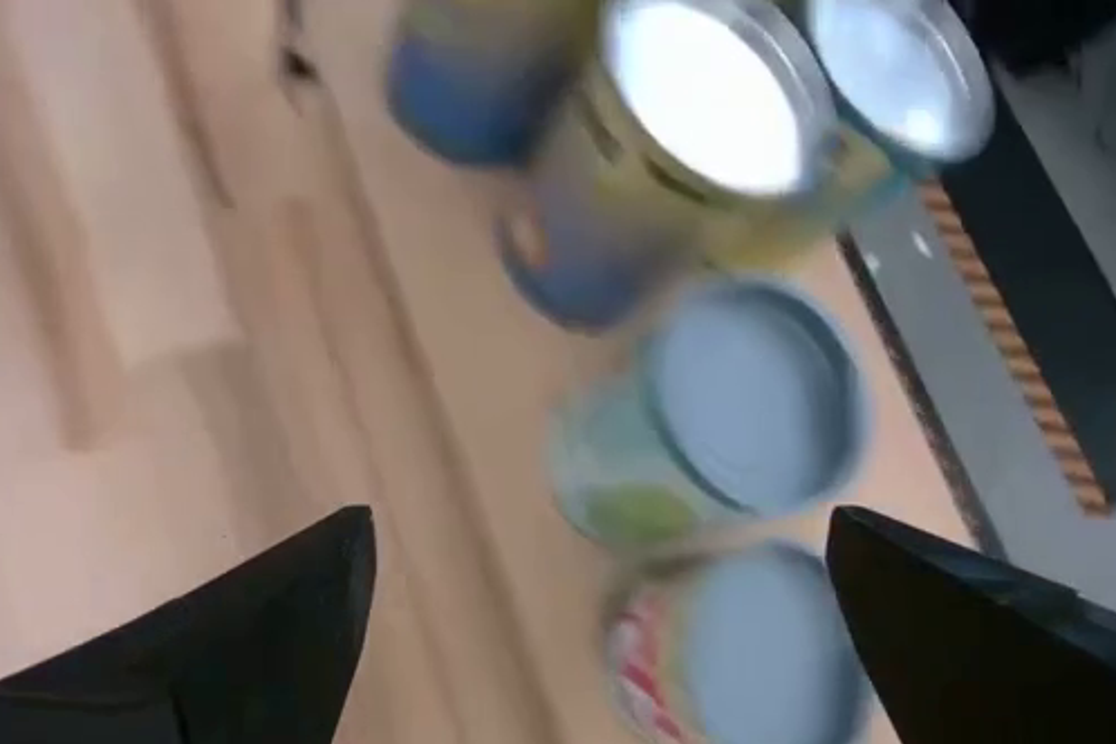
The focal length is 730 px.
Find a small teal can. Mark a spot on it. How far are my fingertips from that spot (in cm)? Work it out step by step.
Where the fingertips would meet: at (614, 531), depth ≈ 10.9 cm
Small teal can: at (715, 438), depth ≈ 17.6 cm
Forward = object depth - fingertip depth = 17.6 - 10.9 = 6.7 cm
Right of the fingertips ≈ 3.1 cm
Down from the fingertips ≈ -1.1 cm
Straight-line distance = √(forward² + right² + down²) = √(6.7² + 3.1² + (-1.1)²) = 7.5 cm
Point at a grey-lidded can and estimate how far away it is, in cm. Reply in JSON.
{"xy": [895, 48], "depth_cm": 21.5}
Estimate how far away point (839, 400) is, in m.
0.192
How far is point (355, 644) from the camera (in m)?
0.095
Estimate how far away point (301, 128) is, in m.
0.302
